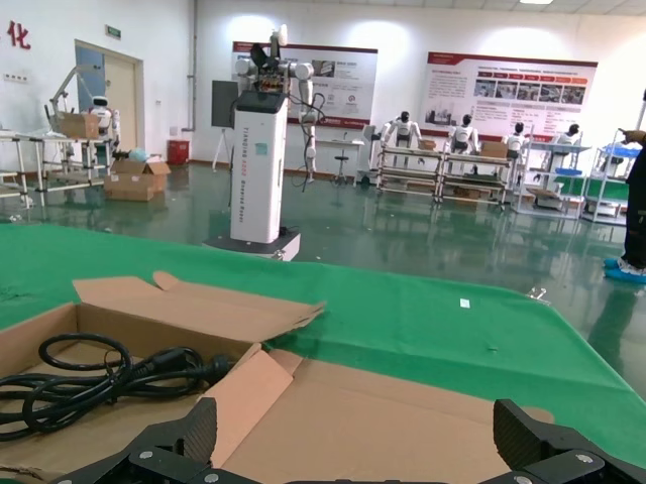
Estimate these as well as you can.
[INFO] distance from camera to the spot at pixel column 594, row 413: 0.43 metres.
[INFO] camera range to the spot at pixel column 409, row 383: 0.45 metres.
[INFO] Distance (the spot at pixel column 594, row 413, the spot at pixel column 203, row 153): 7.47 metres.
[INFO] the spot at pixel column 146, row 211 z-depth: 4.28 metres.
